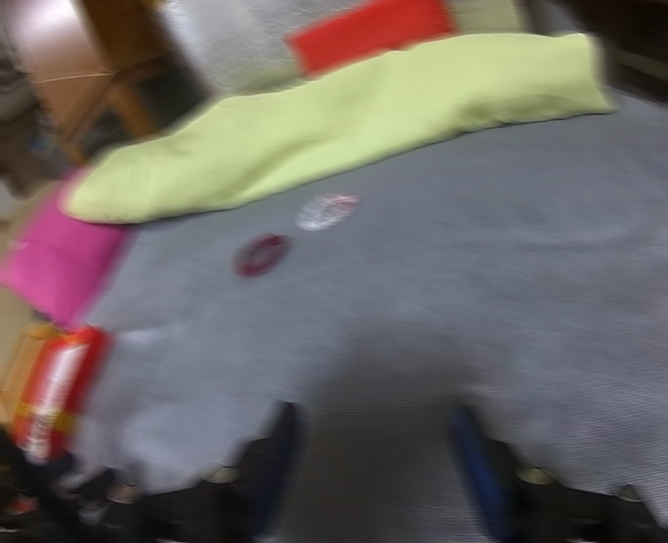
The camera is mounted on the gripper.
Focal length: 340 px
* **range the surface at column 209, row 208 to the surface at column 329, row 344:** 0.370 meters
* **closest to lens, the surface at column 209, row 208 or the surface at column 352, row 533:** the surface at column 352, row 533
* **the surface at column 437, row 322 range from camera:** 0.176 meters
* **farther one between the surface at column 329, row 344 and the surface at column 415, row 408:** the surface at column 329, row 344
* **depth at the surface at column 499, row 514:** 0.057 meters
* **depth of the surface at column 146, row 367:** 0.279 meters
